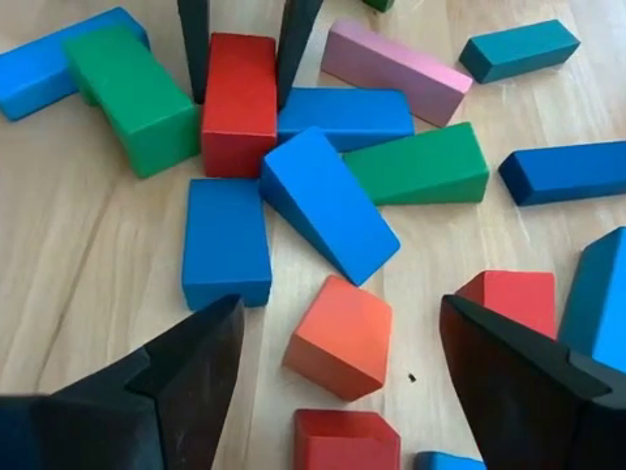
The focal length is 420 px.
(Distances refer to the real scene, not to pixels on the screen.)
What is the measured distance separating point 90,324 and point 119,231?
3.8 cm

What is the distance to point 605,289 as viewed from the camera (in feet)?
0.54

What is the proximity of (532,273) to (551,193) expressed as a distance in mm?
64

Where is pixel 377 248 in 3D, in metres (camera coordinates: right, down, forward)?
(0.027, 0.006, 0.177)

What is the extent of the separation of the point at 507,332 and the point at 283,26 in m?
0.16

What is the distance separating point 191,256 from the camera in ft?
0.47

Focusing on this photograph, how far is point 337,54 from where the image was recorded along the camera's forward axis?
8.58 inches

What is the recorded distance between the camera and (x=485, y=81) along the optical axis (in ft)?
0.80

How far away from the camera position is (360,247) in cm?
17.4

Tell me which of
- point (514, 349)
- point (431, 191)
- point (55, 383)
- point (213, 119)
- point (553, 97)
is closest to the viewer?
point (514, 349)

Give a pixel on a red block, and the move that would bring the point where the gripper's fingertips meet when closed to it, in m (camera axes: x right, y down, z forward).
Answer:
[342,441], offset (0.001, 0.042, 0.014)

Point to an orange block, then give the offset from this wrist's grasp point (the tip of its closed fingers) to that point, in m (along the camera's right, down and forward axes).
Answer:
(339, 334), offset (0.000, 0.012, 0.021)

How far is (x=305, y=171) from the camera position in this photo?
0.17m

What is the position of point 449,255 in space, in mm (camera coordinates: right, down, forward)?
(60, 9, 187)

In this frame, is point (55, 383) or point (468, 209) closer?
point (55, 383)

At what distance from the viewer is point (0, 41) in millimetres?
204

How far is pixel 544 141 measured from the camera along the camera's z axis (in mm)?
231

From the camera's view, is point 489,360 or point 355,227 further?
point 355,227

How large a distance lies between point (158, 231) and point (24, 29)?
14.0 centimetres
